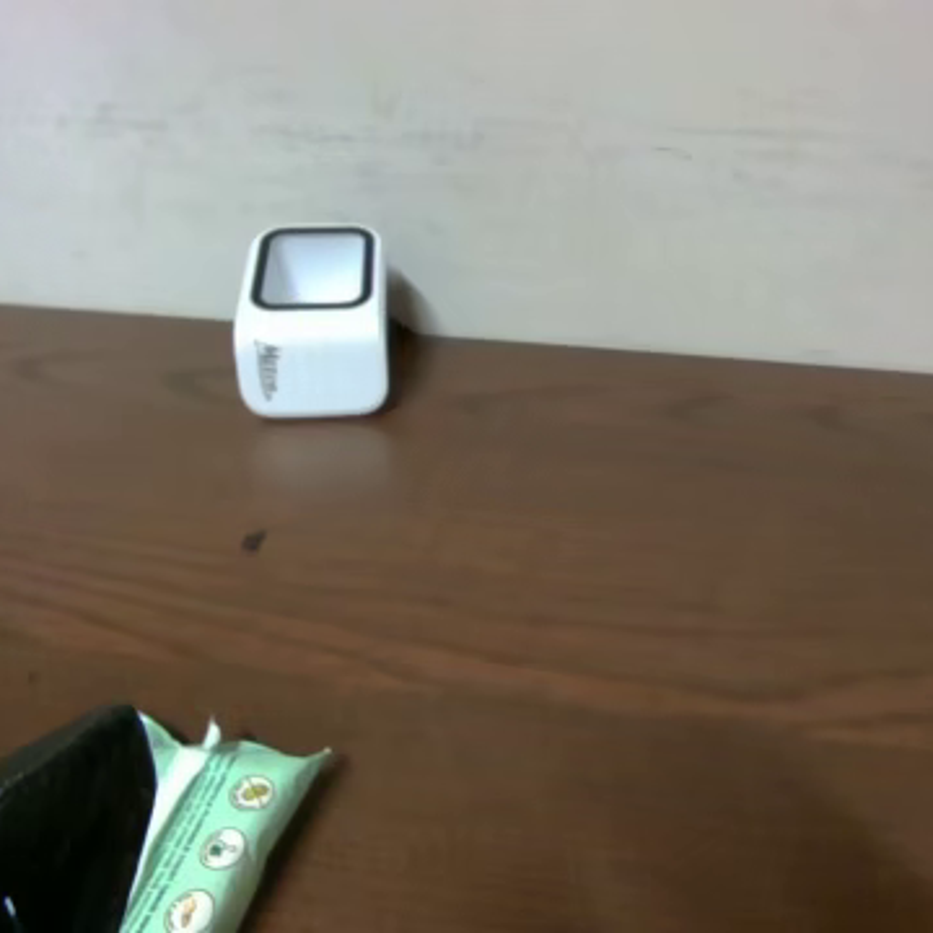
Seen from the wrist camera, the green packet @ x=231, y=791 is offset from the fingertips by 9.9 centimetres left.
The up/down offset of the green packet @ x=231, y=791 from the tool axis, in the gripper's frame, is 12.2 centimetres down.
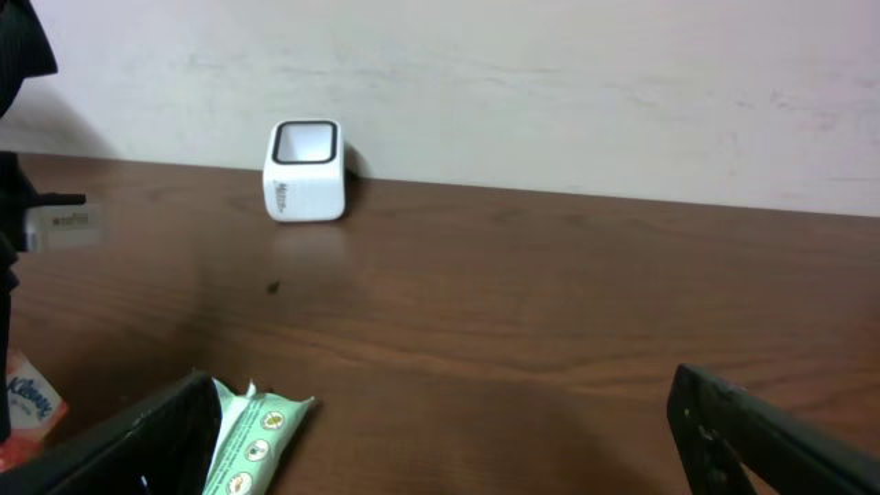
Seen from the wrist camera, the green packet @ x=261, y=417 is offset from the fingertips by 9.9 centimetres left.
The up/down offset of the green packet @ x=261, y=417 from the tool axis, in the gripper's frame, is 12.1 centimetres down.
